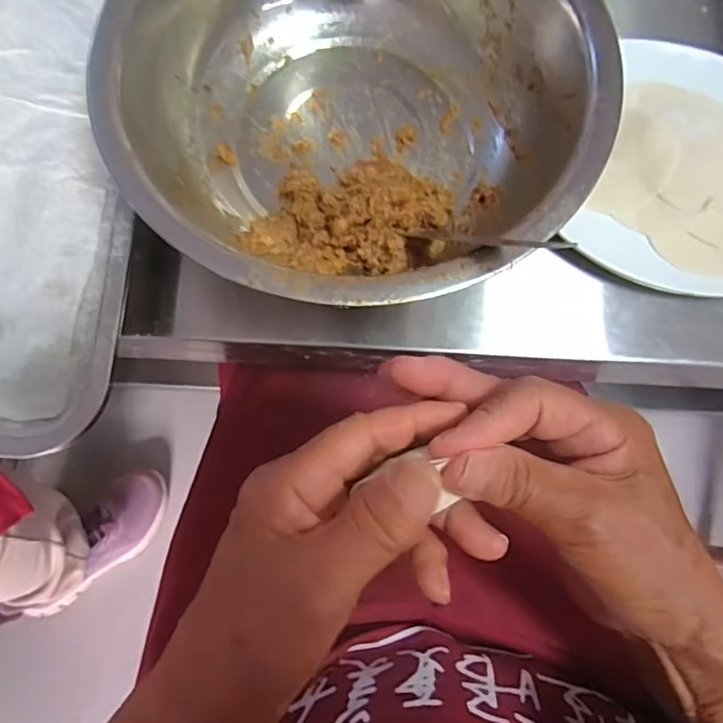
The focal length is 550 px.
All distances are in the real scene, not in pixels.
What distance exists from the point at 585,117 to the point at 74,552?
78.5 cm

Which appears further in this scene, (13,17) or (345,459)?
(13,17)

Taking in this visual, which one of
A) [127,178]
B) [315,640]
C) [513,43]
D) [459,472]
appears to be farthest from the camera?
[513,43]

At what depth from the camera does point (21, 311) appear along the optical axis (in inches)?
13.12

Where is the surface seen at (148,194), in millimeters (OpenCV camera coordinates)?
(-109, -87, 268)

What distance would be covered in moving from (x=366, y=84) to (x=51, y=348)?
0.276 metres

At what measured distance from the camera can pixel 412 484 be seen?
7.55 inches

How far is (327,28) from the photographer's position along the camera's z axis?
378mm

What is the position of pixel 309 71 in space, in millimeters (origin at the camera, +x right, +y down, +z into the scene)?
(-38, -213, 379)

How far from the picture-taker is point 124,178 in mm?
272

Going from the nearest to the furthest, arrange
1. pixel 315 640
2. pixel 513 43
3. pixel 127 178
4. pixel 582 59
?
pixel 315 640, pixel 127 178, pixel 582 59, pixel 513 43

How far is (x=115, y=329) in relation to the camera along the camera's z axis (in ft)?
0.943

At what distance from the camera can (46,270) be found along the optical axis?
34.1 cm

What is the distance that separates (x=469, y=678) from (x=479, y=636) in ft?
0.094

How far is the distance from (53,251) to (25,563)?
422 millimetres

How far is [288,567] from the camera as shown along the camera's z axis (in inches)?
7.32

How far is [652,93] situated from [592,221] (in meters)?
0.102

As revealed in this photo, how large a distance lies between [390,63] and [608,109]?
16.7 centimetres

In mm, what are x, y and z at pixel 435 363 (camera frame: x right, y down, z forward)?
(31, 0, 240)

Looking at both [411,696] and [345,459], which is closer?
[345,459]

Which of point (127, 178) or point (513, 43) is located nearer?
point (127, 178)

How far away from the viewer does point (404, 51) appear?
380 mm

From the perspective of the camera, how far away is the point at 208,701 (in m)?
0.181
